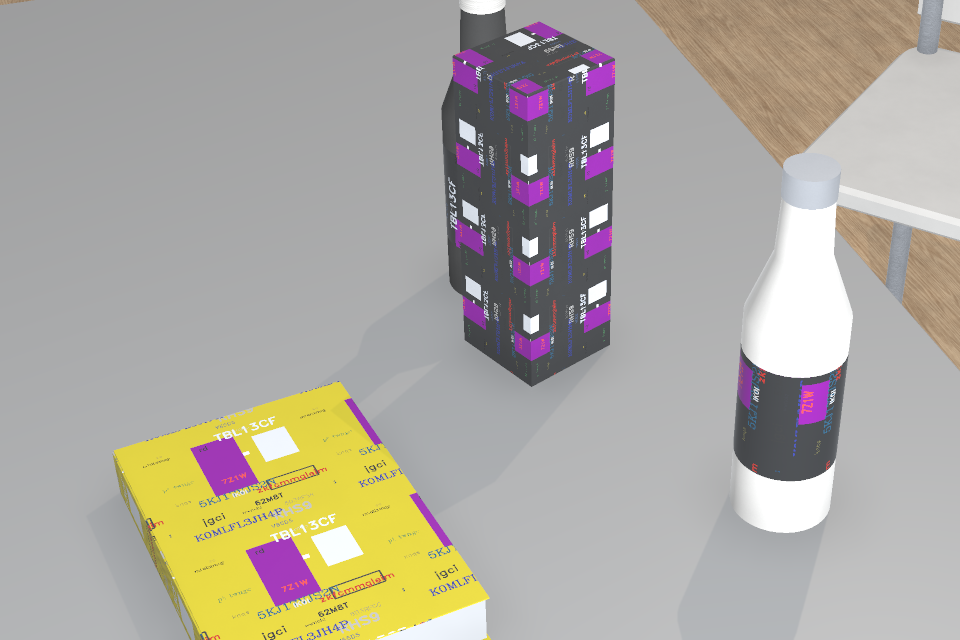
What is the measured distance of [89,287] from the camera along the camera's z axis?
122.9 centimetres

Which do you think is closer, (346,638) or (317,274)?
(346,638)

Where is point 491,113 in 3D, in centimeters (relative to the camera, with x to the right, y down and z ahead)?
(0.7, -12.5, 102.8)

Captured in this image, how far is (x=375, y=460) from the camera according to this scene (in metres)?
1.011

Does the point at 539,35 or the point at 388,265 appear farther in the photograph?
the point at 388,265

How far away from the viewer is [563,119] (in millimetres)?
1021

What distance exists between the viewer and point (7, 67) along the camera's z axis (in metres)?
1.521

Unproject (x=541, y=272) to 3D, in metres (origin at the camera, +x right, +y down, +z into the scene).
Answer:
(0.039, -0.030, 1.072)

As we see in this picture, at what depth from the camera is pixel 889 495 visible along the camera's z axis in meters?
1.022

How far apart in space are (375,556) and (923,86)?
1.533 m

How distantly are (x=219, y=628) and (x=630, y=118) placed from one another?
66.2cm

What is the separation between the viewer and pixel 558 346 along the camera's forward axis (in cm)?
111.7

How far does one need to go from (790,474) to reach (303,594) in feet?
0.935

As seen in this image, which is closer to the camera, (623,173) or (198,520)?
(198,520)

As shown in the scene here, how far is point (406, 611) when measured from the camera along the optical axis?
908 millimetres

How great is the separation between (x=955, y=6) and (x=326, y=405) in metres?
1.514

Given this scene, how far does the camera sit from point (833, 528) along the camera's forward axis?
100.0 cm

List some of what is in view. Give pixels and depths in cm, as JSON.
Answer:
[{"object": "box", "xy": [535, 198], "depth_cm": 103.7}]
